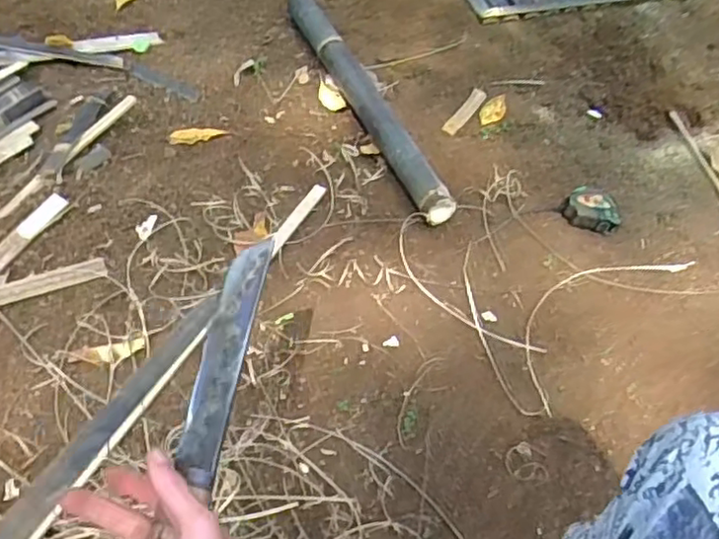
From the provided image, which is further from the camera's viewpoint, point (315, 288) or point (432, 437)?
point (315, 288)

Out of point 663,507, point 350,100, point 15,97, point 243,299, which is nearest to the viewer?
point 663,507

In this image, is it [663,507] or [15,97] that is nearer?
[663,507]

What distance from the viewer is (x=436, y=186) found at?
42.84 inches

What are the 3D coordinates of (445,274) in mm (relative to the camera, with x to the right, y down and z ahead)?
(132, 8, 1033)

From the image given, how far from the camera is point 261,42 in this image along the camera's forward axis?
4.685ft

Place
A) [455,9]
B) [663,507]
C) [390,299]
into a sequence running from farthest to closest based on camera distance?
[455,9] > [390,299] > [663,507]

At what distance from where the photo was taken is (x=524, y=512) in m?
0.82

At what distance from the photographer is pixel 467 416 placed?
0.89 meters

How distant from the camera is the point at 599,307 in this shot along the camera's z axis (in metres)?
1.03

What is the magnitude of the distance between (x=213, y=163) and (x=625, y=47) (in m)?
0.98

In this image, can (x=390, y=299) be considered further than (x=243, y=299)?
Yes

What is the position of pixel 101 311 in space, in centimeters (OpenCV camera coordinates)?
(-35.9, 5.8, 92.5)

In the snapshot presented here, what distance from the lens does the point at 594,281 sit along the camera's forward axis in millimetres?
1054

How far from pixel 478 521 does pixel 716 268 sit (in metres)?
0.63

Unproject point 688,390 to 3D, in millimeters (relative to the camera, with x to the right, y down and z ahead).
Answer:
(453, 167, 944)

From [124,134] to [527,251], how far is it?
699 millimetres

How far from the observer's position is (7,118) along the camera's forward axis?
1071 millimetres

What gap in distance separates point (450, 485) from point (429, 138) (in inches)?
26.33

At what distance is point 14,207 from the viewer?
38.82 inches

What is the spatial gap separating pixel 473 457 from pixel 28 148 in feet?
2.68

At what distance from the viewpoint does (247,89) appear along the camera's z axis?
51.94 inches

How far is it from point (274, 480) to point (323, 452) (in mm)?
75
